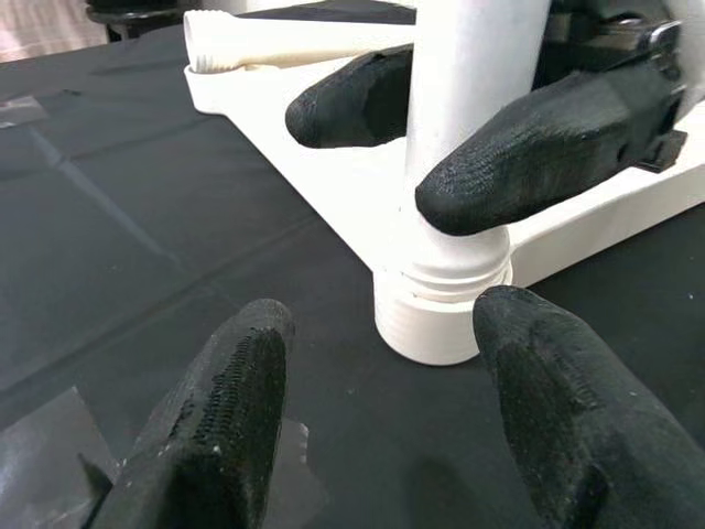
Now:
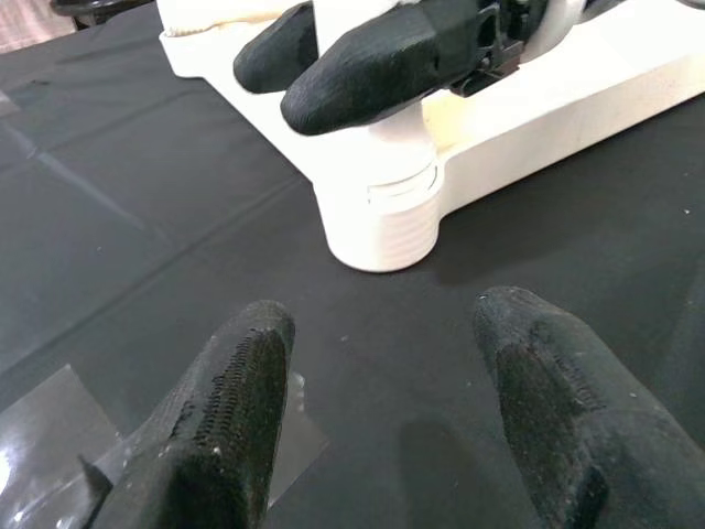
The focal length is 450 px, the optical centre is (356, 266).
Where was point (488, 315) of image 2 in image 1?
on the gripper
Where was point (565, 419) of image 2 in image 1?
on the gripper
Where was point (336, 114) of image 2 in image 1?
moved
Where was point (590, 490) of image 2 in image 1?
on the gripper
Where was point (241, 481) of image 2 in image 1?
on the gripper
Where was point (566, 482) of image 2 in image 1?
on the gripper
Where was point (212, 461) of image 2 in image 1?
on the gripper
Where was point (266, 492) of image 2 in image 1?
on the gripper
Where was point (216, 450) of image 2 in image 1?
on the gripper
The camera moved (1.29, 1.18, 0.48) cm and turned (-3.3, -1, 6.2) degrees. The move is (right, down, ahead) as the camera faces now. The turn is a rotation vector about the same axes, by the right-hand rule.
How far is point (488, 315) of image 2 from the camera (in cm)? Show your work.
In image 1: it moves with the camera, so can't triangulate
Depth by eye ≈ 9.2 cm
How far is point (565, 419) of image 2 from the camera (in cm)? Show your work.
In image 1: it moves with the camera, so can't triangulate
Depth by eye ≈ 6.4 cm
